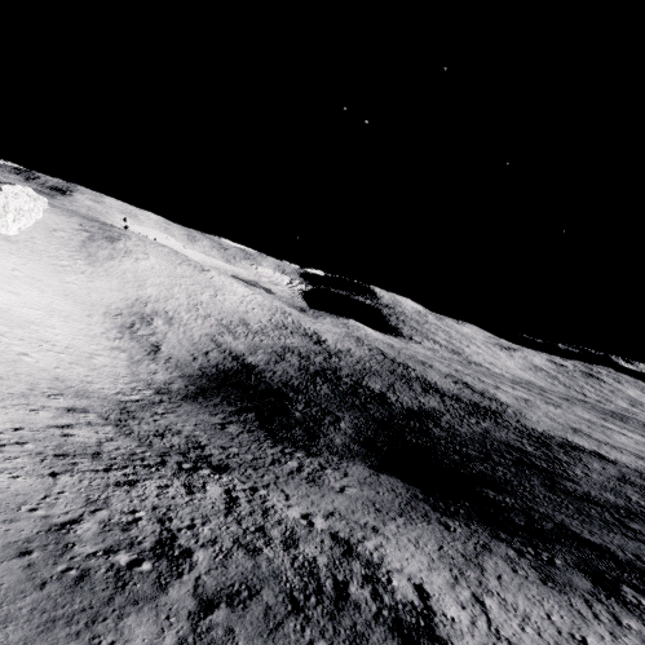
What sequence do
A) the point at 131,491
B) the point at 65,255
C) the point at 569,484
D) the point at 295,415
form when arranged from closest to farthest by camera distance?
the point at 131,491 → the point at 569,484 → the point at 295,415 → the point at 65,255

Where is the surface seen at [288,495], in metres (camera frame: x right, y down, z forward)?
(-2.15, 11.64, 26.83)

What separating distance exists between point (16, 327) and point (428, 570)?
50718mm

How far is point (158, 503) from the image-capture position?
2034cm

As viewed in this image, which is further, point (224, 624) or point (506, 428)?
point (506, 428)

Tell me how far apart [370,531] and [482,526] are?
9.92m

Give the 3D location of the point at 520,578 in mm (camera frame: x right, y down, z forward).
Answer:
(10541, 13692, 20046)

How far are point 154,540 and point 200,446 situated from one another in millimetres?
19131

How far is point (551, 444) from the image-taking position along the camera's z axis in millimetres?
59550

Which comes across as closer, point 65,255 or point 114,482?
point 114,482

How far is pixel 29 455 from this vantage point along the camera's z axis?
22226 mm

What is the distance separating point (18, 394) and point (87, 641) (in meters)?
29.4

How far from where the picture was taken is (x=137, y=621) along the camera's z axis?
448 inches

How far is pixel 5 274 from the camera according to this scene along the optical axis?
6058 cm

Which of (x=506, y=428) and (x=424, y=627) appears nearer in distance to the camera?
(x=424, y=627)

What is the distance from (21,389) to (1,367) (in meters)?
5.40

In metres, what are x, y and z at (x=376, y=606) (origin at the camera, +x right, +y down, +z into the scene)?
(2.10, 10.97, 14.84)

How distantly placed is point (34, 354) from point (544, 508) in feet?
172

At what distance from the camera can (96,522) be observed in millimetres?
16621

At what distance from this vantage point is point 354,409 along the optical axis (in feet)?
198

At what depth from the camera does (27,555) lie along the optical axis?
43.6ft

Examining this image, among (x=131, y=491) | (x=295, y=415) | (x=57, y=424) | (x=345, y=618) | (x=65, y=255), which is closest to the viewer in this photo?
(x=345, y=618)

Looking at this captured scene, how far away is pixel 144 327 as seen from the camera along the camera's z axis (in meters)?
72.5
